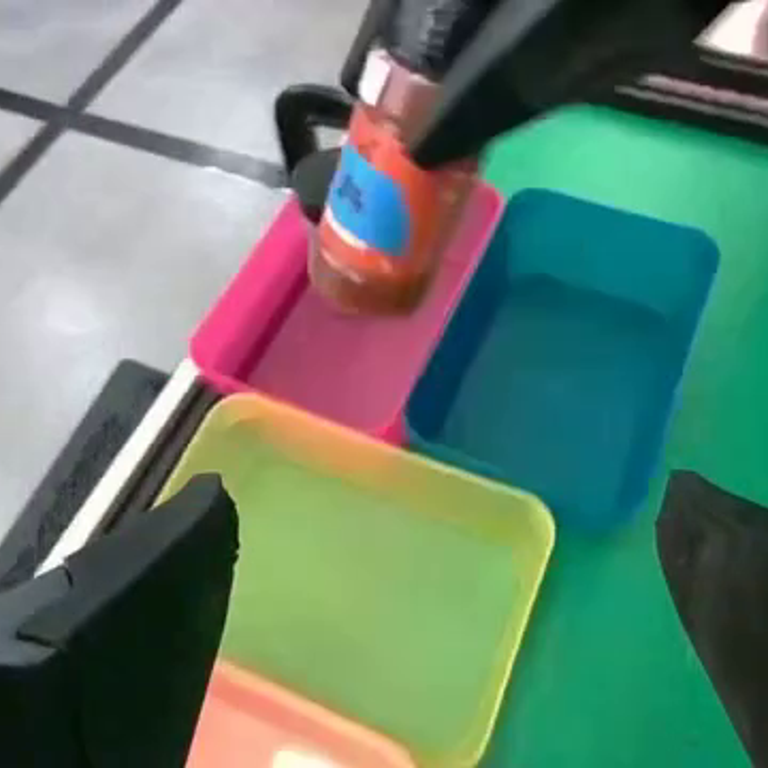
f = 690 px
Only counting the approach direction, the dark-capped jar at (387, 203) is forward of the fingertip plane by 0.125 metres.
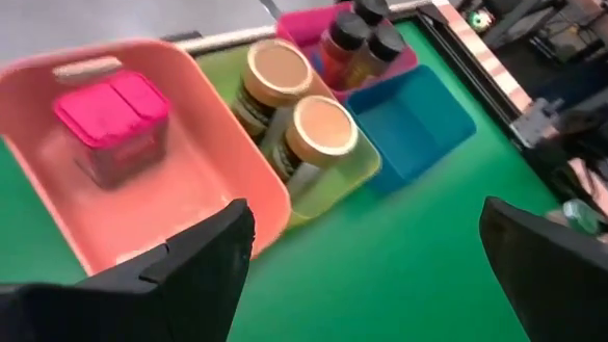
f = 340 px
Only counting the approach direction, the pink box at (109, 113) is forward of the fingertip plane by 0.140 metres.
